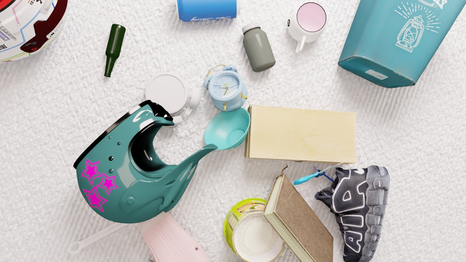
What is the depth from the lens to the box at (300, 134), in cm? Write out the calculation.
Opposite edges: (247, 132), (356, 139)
True size across the line of sight ~ 25.5 cm
Size in pixels = sqrt((356 - 247)**2 + (139 - 132)**2) = 109 px
Focal length ~ 330 px
Depth = focal length * true size / size in pixels = 330 * 25.5 / 109 = 77.2 cm
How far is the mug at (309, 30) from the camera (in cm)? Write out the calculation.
Opposite edges: (301, 4), (301, 50)
True size across the line of sight ~ 11.0 cm
Size in pixels = 50 - 4 = 46 px
Depth = focal length * true size / size in pixels = 330 * 11.0 / 46 = 78.9 cm
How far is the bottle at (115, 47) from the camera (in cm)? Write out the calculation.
Opposite edges: (119, 24), (106, 76)
True size across the line of sight ~ 12.5 cm
Size in pixels = sqrt((119 - 106)**2 + (76 - 24)**2) = 54 px
Depth = focal length * true size / size in pixels = 330 * 12.5 / 54 = 76.4 cm
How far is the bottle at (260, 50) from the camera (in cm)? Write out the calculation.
Opposite edges: (248, 23), (265, 70)
True size across the line of sight ~ 11.7 cm
Size in pixels = sqrt((265 - 248)**2 + (70 - 23)**2) = 50 px
Depth = focal length * true size / size in pixels = 330 * 11.7 / 50 = 77.2 cm
